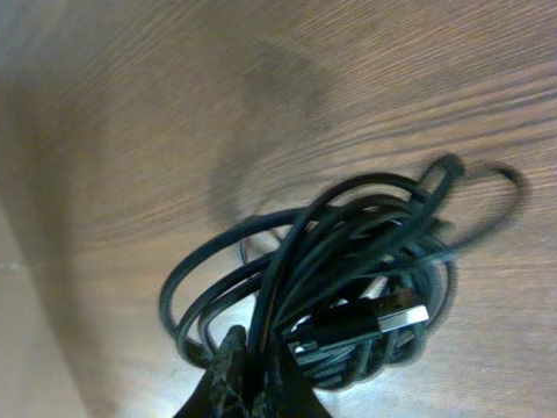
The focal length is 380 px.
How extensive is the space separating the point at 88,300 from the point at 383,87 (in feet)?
1.927

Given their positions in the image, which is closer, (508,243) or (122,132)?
(508,243)

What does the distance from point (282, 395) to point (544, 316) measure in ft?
0.731

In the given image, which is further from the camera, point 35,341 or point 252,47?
point 35,341

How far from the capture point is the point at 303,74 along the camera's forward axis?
265 millimetres

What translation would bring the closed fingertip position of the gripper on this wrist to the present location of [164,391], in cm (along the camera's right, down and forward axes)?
(-16.4, 23.5, 45.1)

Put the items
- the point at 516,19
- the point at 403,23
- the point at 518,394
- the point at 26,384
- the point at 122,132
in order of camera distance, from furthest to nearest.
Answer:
the point at 26,384
the point at 122,132
the point at 518,394
the point at 403,23
the point at 516,19

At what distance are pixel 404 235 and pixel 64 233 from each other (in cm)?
61.5

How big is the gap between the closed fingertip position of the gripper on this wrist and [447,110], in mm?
184

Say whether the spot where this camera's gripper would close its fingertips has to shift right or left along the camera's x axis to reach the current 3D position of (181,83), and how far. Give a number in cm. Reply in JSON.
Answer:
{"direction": "left", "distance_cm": 8.3}

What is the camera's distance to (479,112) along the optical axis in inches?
8.26

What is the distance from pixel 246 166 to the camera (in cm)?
32.2

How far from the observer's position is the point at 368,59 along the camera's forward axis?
0.236 meters

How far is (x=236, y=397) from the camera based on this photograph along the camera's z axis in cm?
6.1

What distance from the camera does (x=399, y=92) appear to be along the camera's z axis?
0.759ft

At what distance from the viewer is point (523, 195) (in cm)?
20.9

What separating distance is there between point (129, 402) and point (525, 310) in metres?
0.642

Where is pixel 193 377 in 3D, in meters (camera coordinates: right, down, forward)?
(-0.111, 0.219, 0.482)

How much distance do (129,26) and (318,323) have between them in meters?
0.355

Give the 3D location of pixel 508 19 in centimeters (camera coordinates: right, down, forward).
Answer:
(11.4, -9.4, 19.1)

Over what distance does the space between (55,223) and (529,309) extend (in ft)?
2.122

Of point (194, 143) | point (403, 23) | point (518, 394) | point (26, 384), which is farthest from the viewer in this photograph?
point (26, 384)

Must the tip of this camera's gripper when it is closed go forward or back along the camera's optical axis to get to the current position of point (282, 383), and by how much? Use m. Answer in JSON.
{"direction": "back", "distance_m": 0.030}

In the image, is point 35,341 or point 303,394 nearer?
point 303,394

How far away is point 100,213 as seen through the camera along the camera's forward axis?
502 millimetres

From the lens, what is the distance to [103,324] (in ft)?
1.997

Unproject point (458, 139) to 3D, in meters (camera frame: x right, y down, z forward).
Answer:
(0.103, -0.040, 0.220)
